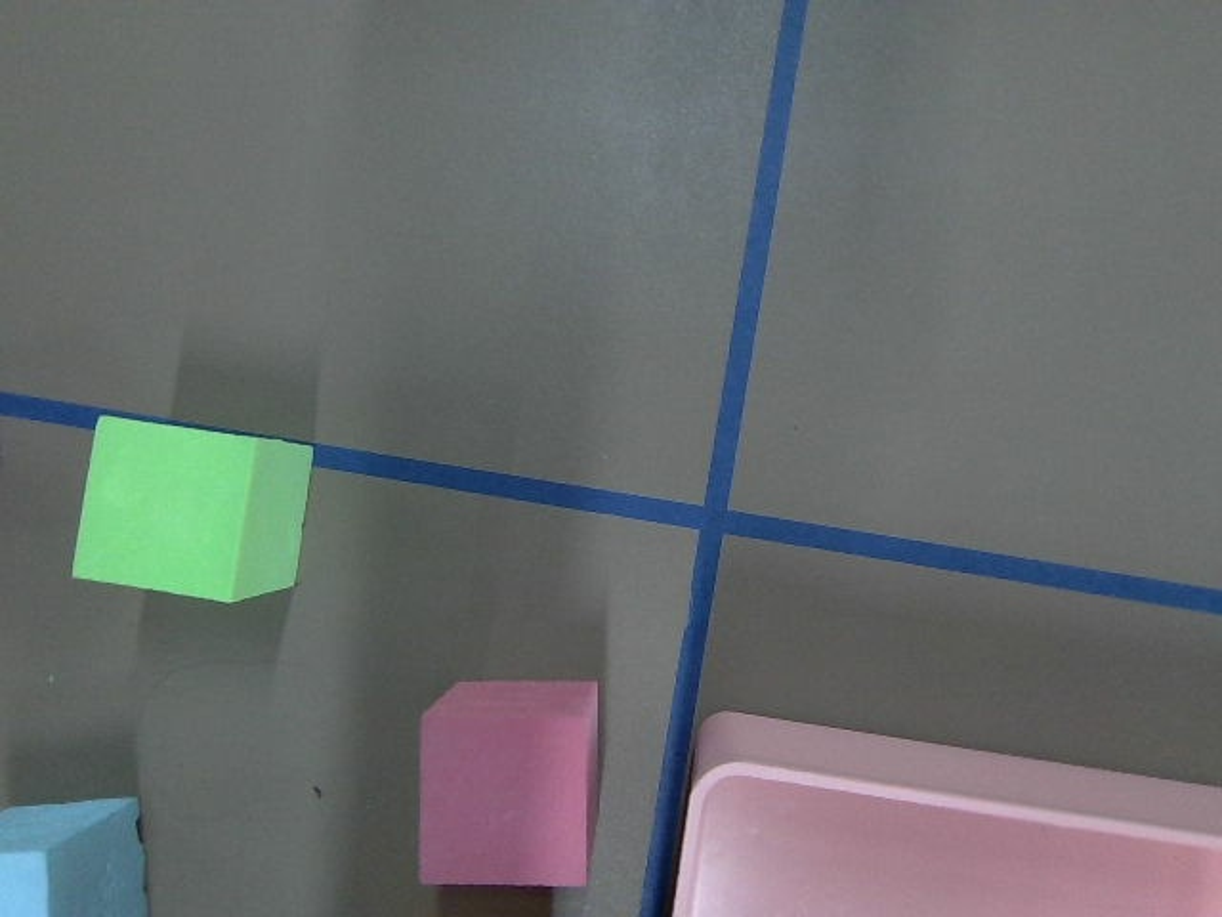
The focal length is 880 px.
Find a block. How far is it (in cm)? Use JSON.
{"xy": [506, 746], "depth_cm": 31.6}
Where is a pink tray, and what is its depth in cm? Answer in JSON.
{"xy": [812, 820], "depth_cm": 37.0}
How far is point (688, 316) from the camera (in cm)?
38.0
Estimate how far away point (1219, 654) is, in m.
0.368
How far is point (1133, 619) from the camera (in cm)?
37.0
